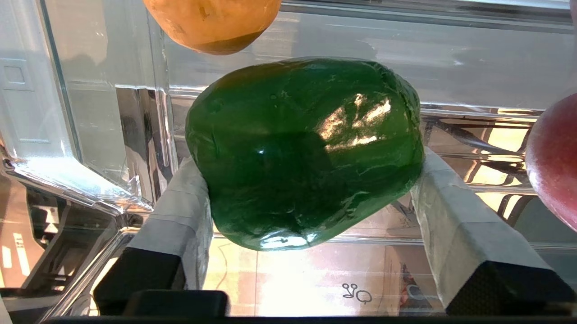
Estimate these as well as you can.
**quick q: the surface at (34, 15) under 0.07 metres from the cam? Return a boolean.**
false

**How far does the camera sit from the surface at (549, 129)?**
That's 0.142 metres.

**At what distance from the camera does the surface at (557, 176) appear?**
It's about 0.136 metres away.

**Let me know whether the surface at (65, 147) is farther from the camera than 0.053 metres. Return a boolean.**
true

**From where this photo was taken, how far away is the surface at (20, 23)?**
The surface at (20, 23) sits about 0.101 metres away.

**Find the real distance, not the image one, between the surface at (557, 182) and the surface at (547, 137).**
0.023 metres

